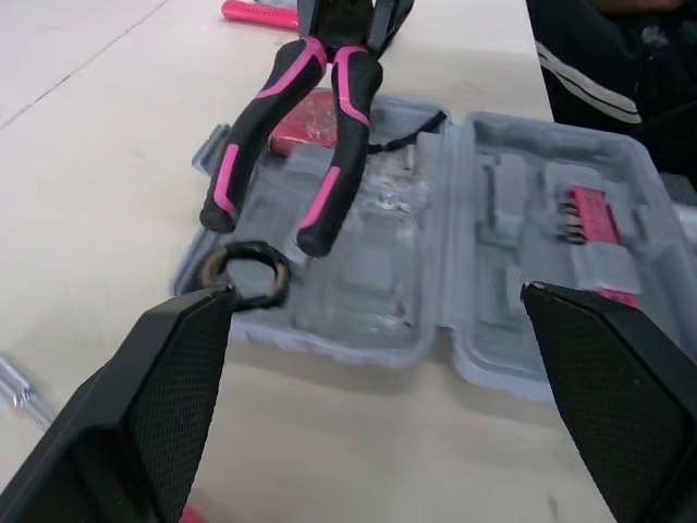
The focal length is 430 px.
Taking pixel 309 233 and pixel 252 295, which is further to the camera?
pixel 252 295

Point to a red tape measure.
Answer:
(308, 118)

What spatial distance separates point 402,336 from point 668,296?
0.138 metres

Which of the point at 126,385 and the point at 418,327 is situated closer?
the point at 126,385

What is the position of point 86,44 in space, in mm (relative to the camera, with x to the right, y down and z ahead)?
(-234, -197, 381)

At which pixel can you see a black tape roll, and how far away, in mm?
[248,274], 206 mm

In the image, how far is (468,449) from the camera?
6.31 inches

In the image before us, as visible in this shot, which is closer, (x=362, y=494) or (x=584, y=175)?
(x=362, y=494)

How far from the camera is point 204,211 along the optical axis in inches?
6.43

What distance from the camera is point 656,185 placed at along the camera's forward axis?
10.30 inches

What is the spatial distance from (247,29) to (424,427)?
39.8 centimetres

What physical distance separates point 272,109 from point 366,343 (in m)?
0.109

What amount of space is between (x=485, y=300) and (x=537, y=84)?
250mm

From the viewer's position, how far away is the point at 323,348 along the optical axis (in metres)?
0.181

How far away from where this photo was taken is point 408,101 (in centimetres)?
30.3

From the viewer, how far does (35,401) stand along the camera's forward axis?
168mm

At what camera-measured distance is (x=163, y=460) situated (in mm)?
65

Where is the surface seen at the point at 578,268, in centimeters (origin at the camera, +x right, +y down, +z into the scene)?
(12.0, 0.4, 21.7)

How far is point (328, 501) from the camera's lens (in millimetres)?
148
